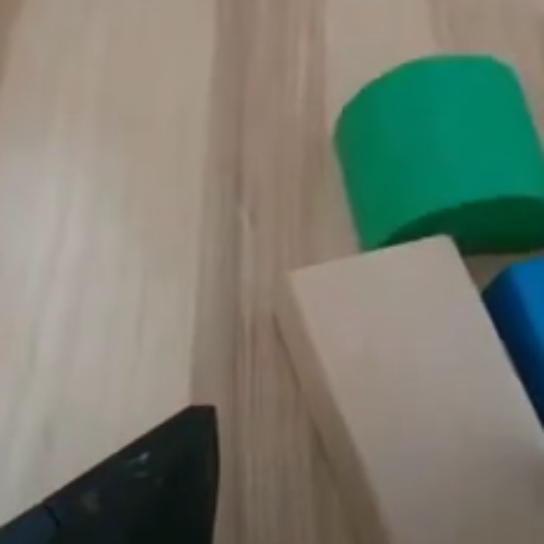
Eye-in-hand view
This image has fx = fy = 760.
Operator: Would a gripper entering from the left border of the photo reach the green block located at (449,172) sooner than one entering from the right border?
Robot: No.
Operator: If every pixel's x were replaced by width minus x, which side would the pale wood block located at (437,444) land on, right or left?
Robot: Left.
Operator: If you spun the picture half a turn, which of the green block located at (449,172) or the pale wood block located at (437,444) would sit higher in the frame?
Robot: The pale wood block.
